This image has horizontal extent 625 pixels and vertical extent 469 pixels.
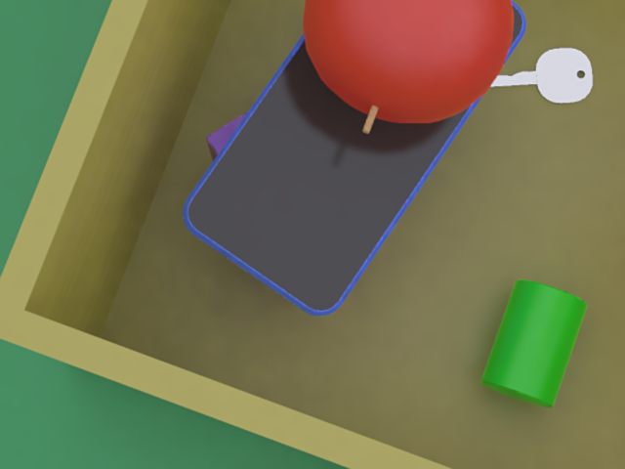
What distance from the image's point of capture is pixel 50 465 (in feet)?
2.08

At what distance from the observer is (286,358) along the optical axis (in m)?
0.64

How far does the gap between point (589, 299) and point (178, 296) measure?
0.18 m

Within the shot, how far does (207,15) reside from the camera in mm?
612

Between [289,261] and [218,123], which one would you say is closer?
[289,261]

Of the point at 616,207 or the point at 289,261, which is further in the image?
the point at 616,207

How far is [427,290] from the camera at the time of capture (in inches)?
25.19

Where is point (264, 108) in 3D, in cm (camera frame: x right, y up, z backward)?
(-1.9, 5.0, -56.7)

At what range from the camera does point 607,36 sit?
0.66m

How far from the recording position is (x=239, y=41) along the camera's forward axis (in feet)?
2.15

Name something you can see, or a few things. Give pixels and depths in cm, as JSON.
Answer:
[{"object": "key", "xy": [556, 76], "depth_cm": 65.2}]

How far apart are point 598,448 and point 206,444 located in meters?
0.17

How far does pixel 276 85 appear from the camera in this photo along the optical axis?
1.864 ft

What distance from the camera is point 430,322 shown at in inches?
25.11

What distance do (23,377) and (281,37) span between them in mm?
193

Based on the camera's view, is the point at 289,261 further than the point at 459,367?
No

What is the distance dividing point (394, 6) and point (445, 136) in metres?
0.09

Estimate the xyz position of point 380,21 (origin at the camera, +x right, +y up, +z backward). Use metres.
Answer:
(0.024, 0.075, -0.499)
